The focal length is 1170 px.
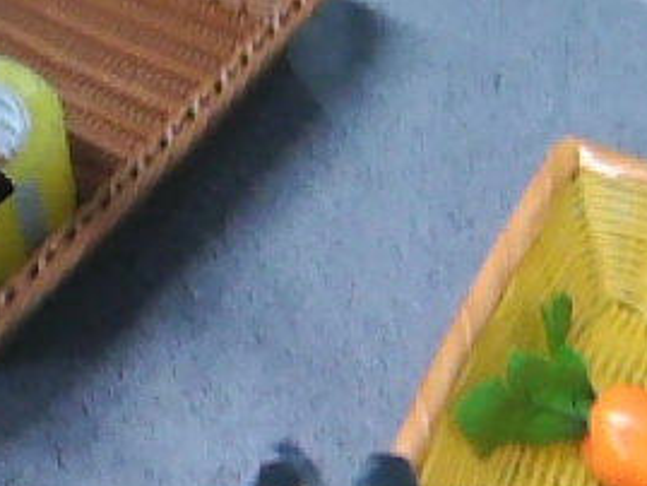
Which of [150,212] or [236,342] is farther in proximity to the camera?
[150,212]

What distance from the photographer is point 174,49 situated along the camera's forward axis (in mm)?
634

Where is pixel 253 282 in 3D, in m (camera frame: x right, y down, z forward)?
(-0.033, 0.018, 0.548)

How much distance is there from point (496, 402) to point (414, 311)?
10.0 centimetres

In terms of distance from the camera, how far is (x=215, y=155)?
60.1 cm

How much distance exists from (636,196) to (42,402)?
27.0 cm

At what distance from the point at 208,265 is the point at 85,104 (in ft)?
0.389

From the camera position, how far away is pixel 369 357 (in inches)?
20.49

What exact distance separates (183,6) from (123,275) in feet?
0.606

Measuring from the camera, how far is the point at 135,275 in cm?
54.8

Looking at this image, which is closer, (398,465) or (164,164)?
(398,465)

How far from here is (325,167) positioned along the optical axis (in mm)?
598

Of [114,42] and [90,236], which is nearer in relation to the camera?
[90,236]

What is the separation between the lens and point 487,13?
679 millimetres

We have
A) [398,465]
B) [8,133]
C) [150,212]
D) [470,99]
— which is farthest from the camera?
[470,99]

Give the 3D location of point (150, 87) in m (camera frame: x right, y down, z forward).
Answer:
(-0.091, -0.081, 0.614)

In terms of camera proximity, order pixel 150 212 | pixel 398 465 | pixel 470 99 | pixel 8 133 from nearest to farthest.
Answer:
1. pixel 398 465
2. pixel 8 133
3. pixel 150 212
4. pixel 470 99

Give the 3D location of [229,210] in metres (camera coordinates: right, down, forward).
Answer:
(-0.046, -0.016, 0.577)

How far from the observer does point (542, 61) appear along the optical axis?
2.139 feet

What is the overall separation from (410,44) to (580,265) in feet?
0.649

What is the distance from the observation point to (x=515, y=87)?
0.637 m

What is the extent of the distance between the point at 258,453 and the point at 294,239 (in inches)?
4.64

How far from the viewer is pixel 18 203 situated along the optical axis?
501 millimetres
